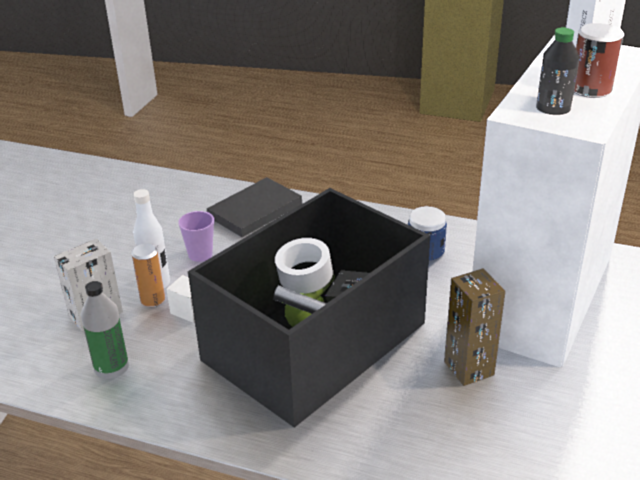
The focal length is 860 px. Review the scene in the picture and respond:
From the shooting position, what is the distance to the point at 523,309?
1605 mm

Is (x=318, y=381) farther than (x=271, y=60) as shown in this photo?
No

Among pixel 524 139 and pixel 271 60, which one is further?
pixel 271 60

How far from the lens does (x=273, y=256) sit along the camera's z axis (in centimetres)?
170.4

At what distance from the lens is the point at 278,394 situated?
1.514 metres

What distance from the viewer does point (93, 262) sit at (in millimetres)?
1694

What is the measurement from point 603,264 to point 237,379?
2.685 feet

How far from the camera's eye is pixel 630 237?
3.575 meters

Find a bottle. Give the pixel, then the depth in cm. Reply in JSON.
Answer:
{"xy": [103, 333], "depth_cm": 157.5}

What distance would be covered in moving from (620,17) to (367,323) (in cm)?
72.1

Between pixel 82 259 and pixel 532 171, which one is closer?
pixel 532 171

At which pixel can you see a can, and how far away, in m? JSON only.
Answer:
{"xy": [597, 59], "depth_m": 1.442}

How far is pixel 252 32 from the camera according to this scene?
493.3 centimetres

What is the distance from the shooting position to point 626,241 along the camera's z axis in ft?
11.656

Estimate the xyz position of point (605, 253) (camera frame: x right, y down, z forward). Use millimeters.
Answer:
(601, 28, 1802)

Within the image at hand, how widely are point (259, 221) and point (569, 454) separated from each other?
90.5 cm

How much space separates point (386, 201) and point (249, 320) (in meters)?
2.432

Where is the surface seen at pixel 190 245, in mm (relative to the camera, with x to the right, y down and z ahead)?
(-289, 12, 1910)

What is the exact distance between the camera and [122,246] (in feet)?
6.547
